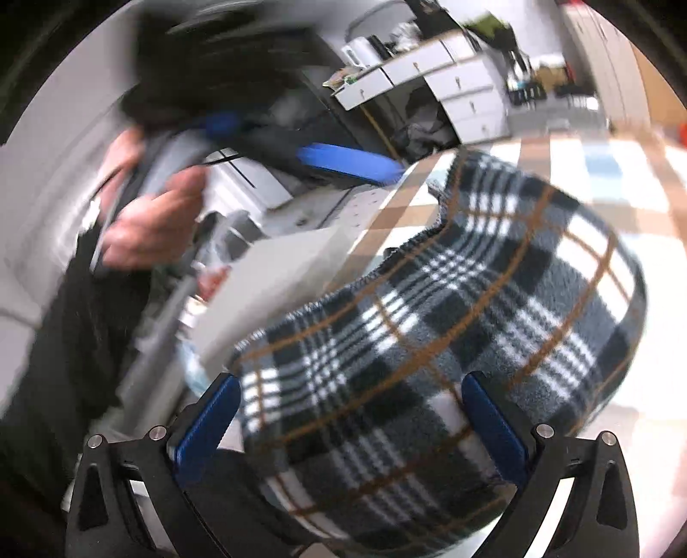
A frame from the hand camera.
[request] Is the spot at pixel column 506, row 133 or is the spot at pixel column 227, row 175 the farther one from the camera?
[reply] The spot at pixel column 227, row 175 is deeper.
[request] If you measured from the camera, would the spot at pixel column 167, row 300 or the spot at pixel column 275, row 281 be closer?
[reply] The spot at pixel column 275, row 281 is nearer the lens.
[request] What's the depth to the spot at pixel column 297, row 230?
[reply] The camera is 2.02 meters from the spot at pixel column 297, row 230.
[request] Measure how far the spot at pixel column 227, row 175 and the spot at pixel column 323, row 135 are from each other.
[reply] approx 1.61 meters
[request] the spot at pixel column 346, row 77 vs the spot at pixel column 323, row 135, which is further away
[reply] The spot at pixel column 323, row 135, it's more distant.
